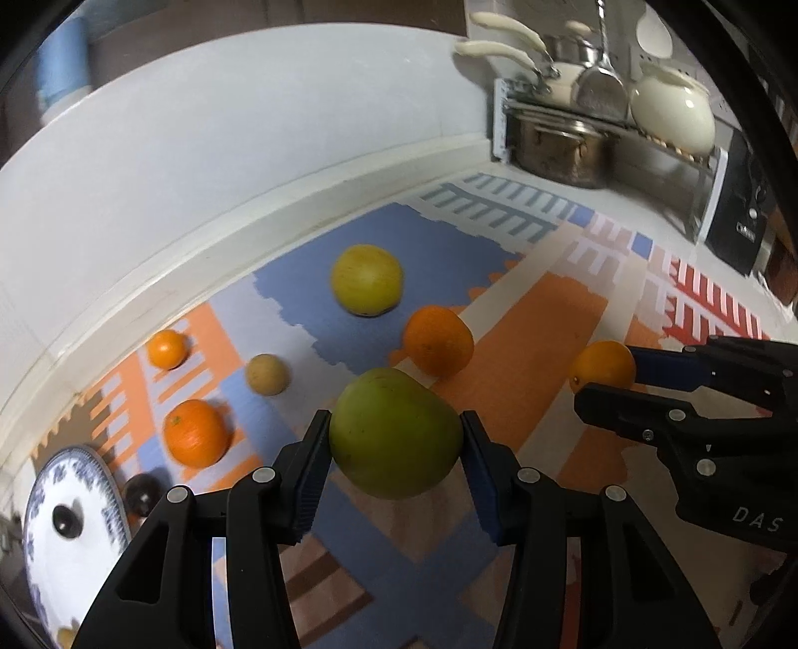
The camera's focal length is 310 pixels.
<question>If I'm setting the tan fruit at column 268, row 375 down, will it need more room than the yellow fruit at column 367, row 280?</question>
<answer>no</answer>
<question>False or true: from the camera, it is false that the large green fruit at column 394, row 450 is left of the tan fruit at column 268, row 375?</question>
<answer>true</answer>
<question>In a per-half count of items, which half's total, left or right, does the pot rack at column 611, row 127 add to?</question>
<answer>right</answer>
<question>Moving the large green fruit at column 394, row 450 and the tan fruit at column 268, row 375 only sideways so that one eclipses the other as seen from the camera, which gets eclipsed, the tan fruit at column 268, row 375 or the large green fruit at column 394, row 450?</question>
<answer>the tan fruit</answer>
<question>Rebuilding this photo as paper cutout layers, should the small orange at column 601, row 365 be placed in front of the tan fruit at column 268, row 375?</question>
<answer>yes</answer>
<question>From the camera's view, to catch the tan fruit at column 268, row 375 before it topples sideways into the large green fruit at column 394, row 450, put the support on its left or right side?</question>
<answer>right</answer>
